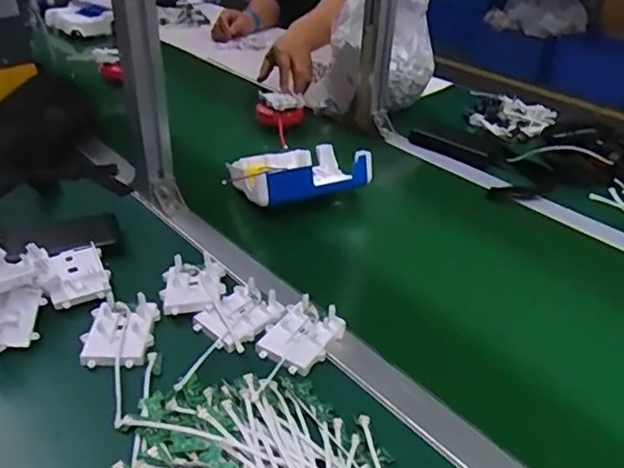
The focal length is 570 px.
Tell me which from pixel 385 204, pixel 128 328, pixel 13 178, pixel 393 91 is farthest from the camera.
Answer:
pixel 385 204

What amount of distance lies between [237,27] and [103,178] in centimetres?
61.4

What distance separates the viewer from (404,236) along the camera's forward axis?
1.233 metres

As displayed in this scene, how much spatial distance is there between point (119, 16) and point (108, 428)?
17.26 inches

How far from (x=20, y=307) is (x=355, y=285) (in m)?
0.798

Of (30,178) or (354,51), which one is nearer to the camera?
(30,178)

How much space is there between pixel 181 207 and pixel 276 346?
31.8cm

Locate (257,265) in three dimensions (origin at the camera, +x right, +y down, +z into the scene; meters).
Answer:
(-0.084, 0.049, 0.879)

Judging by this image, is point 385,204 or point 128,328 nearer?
point 128,328

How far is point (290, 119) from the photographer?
1.005 m

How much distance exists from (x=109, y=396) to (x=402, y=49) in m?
0.738

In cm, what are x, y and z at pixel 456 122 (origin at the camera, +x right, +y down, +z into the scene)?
(28.1, -21.7, 110.7)

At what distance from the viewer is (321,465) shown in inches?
17.96

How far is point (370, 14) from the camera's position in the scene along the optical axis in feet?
2.961

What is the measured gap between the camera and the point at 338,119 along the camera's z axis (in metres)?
1.048

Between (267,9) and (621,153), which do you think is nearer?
(621,153)

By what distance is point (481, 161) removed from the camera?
3.120 ft

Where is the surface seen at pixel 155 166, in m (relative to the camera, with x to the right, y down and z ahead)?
(-0.218, -0.095, 0.795)

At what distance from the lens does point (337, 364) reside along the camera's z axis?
22.20 inches

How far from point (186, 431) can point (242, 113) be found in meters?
1.177

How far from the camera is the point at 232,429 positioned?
18.66 inches

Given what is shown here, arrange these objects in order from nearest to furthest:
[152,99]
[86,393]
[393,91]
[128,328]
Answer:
[86,393] < [128,328] < [152,99] < [393,91]

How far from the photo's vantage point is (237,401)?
494mm
